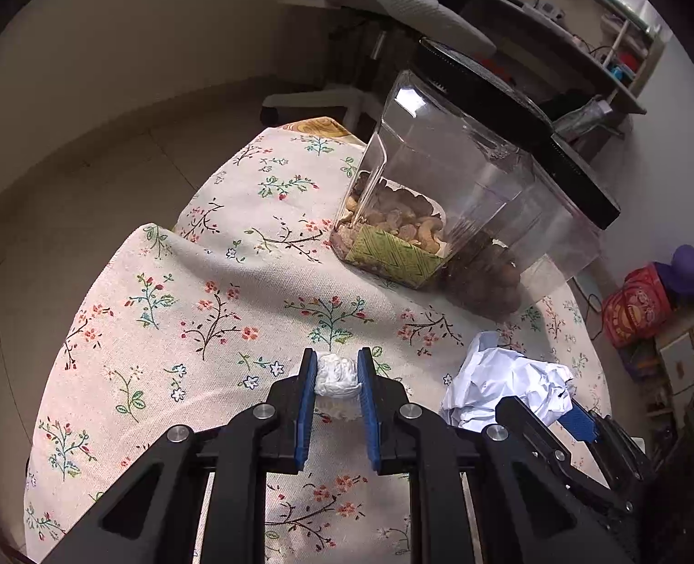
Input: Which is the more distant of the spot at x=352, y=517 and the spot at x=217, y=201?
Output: the spot at x=217, y=201
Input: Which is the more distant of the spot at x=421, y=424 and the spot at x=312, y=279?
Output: the spot at x=312, y=279
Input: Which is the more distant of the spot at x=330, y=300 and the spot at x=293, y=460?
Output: the spot at x=330, y=300
